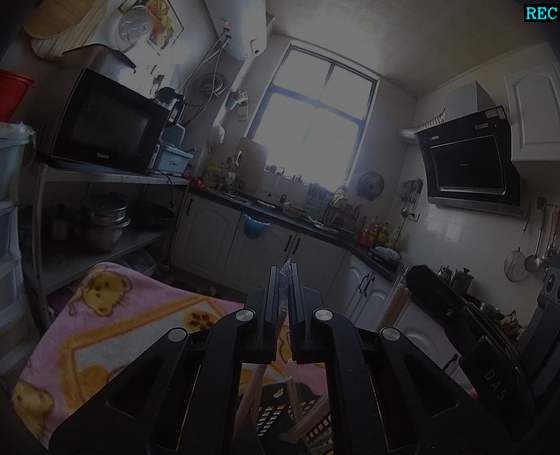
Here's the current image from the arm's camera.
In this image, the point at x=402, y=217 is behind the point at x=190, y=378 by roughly 1.76 m.
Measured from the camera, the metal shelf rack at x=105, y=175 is 0.54 m away.
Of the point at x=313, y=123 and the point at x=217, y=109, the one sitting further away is the point at x=313, y=123.
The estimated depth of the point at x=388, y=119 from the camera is 2.00 m.
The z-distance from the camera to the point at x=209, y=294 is 1.51 m.
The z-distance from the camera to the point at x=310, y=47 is 1.88 m.
